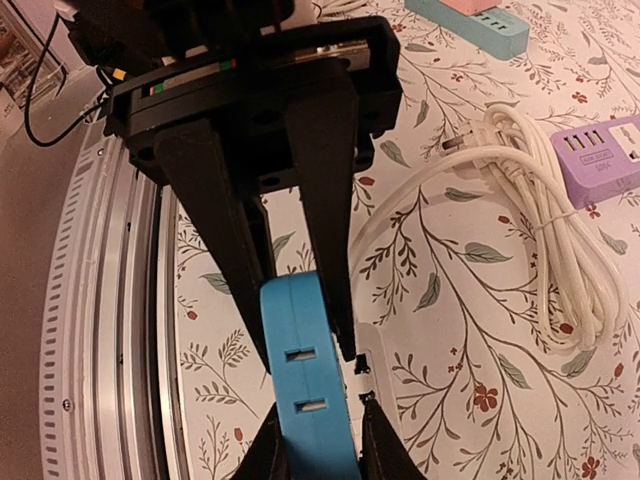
Prompt: Determine whether the spot at pixel (140,326) is positioned at a distance of less than 50 cm from the camera. Write 1 for yes and 0 for no.
Response: 1

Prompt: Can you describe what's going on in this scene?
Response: A black robotic gripper is holding a blue block-like object with slots in it above a pale surface printed with leaves and red flowers. A bundled white cable lies to the right beside a purple block with slots, and teal and pink blocks sit near the top. A metal rail with holes runs along the left side.

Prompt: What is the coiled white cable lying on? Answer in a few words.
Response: A floral-patterned surface

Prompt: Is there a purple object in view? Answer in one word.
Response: Yes

Prompt: farther from camera: the point at (305,390) or the white power strip at (378,372)?
Response: the white power strip

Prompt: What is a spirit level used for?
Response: A spirit level is used to check whether a surface is perfectly horizontal or vertical.

